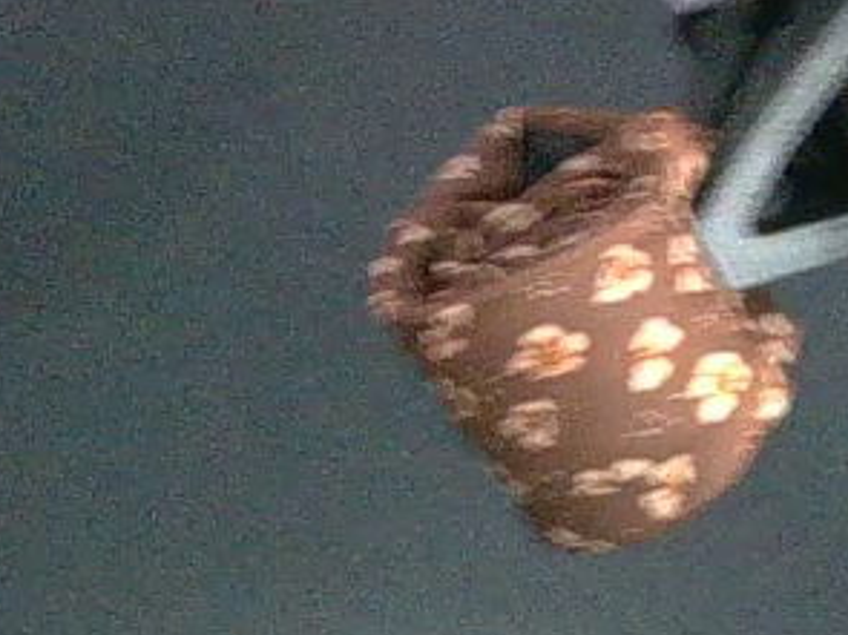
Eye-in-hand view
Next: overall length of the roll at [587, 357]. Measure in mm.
88 millimeters or so.
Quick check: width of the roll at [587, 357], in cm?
About 5.5 centimeters across.
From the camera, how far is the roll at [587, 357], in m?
It's 0.193 meters away.
